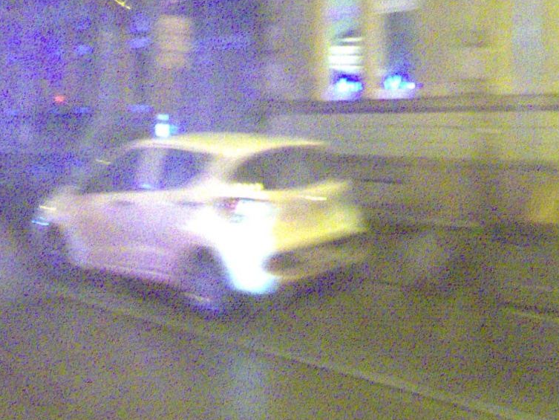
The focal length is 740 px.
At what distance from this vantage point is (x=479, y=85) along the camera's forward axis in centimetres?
928

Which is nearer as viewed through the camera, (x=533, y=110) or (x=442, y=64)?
(x=533, y=110)

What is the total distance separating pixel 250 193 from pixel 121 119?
972cm

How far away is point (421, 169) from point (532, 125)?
1867 mm

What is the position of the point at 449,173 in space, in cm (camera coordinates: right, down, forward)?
(224, -46, 963)

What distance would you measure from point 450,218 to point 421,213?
0.44 m

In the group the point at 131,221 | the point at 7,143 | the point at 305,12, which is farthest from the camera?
the point at 7,143

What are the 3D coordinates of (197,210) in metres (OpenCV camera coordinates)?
(-0.68, 0.00, 6.34)

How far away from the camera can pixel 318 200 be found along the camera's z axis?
6.51m

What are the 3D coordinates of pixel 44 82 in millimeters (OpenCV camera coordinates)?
(-5612, -2993, 17973)

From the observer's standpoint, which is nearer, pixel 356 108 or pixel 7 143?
pixel 356 108

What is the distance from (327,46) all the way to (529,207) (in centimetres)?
417

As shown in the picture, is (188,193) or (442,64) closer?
(188,193)

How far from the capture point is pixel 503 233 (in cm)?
894

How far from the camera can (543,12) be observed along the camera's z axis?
8.73 metres

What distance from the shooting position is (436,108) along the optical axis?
968 cm

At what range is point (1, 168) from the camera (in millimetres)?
19414

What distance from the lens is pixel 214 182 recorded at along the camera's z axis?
6302mm

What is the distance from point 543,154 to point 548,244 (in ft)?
3.62

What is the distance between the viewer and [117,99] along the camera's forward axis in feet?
51.2

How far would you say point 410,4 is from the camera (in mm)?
10184

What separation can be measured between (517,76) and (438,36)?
1.23 metres

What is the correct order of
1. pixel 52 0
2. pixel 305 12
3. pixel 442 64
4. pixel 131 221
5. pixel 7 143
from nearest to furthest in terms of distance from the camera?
pixel 131 221 < pixel 442 64 < pixel 305 12 < pixel 52 0 < pixel 7 143
